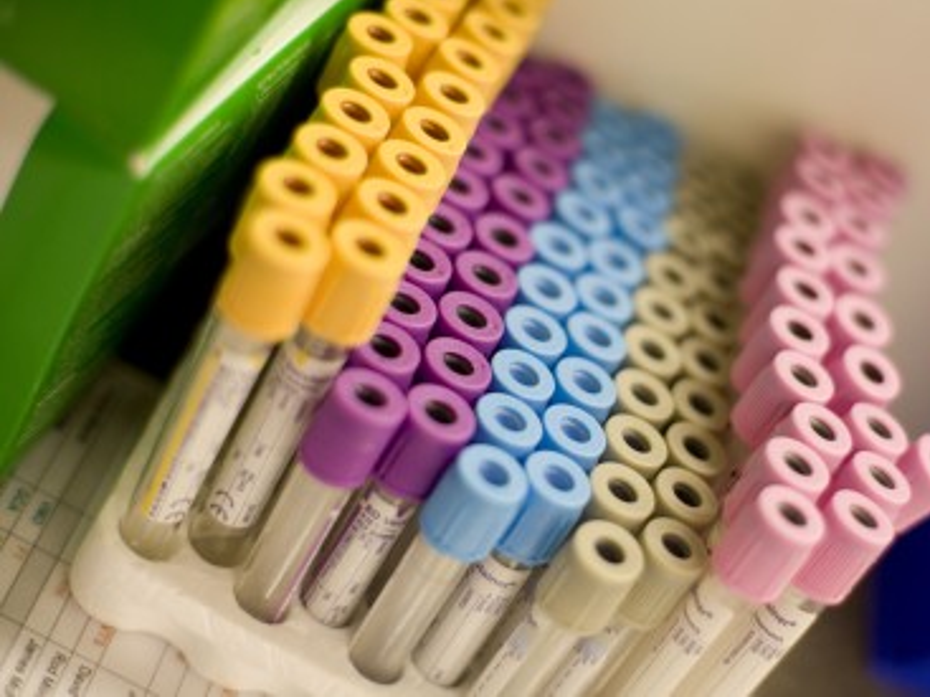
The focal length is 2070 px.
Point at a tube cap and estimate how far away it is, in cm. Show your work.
Pixel: (272, 274)
Edges: (247, 333), (295, 219)
Span in pixels = √((295 − 247)² + (333 − 219)²) = 124 px
Physical span ≈ 2.1 cm
Depth = focal length × physical span ÷ span in pixels = 2070 × 2.1 ÷ 124 = 35.1 cm
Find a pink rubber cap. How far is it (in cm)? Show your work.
Pixel: (769, 543)
Edges: (731, 586), (807, 498)
Span in pixels = √((807 − 731)² + (586 − 498)²) = 116 px
Physical span ≈ 2.1 cm
Depth = focal length × physical span ÷ span in pixels = 2070 × 2.1 ÷ 116 = 37.5 cm
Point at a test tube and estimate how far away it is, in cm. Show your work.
Pixel: (221, 371)
Edges: (135, 551), (297, 219)
Span in pixels = √((297 − 135)² + (551 − 219)²) = 369 px
Physical span ≈ 6.6 cm
Depth = focal length × physical span ÷ span in pixels = 2070 × 6.6 ÷ 369 = 37.0 cm
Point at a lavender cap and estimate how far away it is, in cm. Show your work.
Pixel: (353, 429)
Edges: (320, 480), (383, 376)
Span in pixels = √((383 − 320)² + (480 − 376)²) = 122 px
Physical span ≈ 2.2 cm
Depth = focal length × physical span ÷ span in pixels = 2070 × 2.2 ÷ 122 = 37.3 cm
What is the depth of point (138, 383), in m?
0.466
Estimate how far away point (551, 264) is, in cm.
44.9
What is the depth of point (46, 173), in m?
0.358
